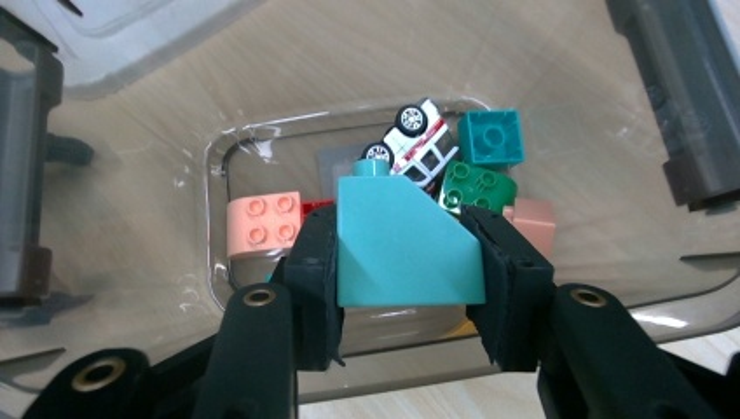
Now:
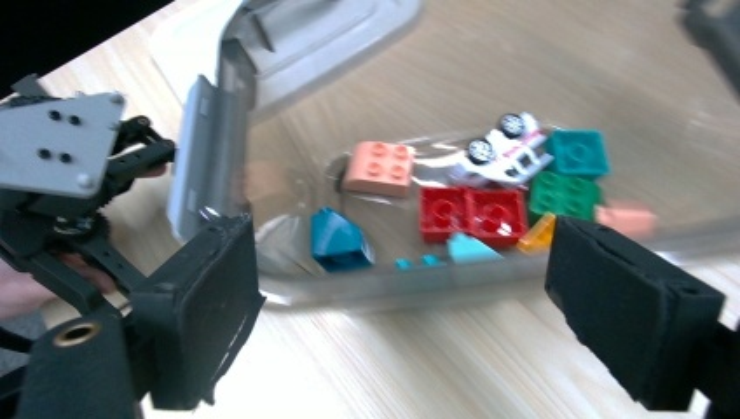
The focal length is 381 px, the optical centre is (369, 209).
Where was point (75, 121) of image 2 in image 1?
moved
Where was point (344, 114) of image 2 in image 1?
[233, 75]
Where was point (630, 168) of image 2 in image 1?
[551, 151]
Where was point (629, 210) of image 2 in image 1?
[533, 219]
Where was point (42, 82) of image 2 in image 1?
out of view
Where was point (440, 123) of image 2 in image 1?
[347, 90]
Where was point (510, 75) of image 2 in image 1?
[432, 31]
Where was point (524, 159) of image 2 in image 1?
[429, 156]
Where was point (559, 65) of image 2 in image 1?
[489, 20]
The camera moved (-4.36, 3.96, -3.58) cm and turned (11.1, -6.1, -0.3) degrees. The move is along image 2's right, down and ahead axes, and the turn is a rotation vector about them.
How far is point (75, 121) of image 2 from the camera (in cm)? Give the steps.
Same point in image 1: it moved, so can't triangulate
Depth by eye ≈ 17.9 cm
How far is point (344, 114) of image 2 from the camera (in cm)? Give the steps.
Same point in image 1: (233, 75)
Lens distortion: small
Without the rotation = (233, 75) rotated by (-11.1, 6.1, 0.3) degrees = (283, 156)
Shift in x = 283 - 344 = -61 px
Pixels from centre = 283 - 369 = -86 px
Depth = (focal length * move right - pixels from centre * move ahead) / shift = (381 * (-4.36) - (-86) * (-3.58)) / (-61) = (-1661.16 - 307.88) / (-61) = -1969.04 / (-61) = 32.3 cm
